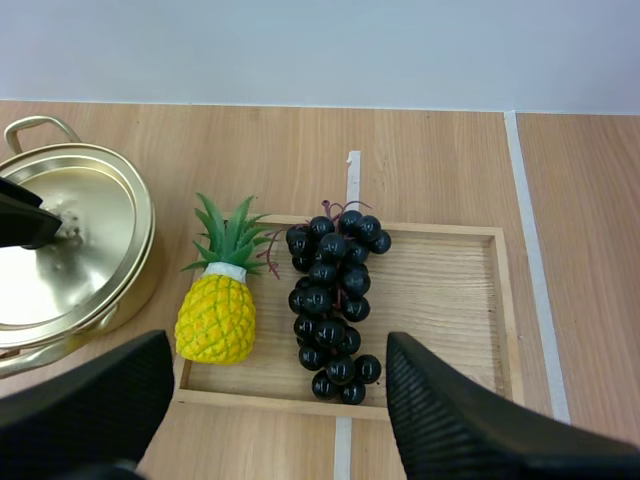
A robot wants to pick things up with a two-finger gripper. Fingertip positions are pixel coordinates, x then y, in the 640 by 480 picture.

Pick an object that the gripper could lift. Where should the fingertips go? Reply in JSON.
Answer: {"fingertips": [[291, 277], [378, 297]]}

